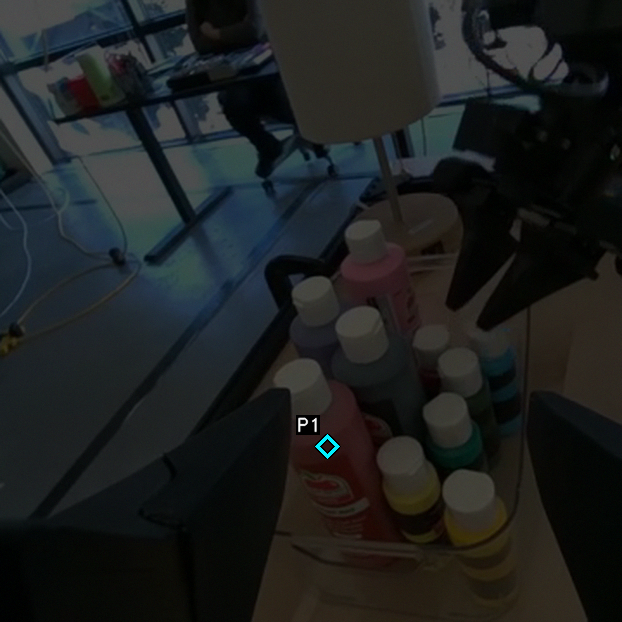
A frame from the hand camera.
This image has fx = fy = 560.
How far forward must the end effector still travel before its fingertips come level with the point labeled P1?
Roughly 16.5 cm.
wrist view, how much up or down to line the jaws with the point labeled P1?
11.5 cm down.
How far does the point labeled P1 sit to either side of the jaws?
2.6 cm to the left, more or less.
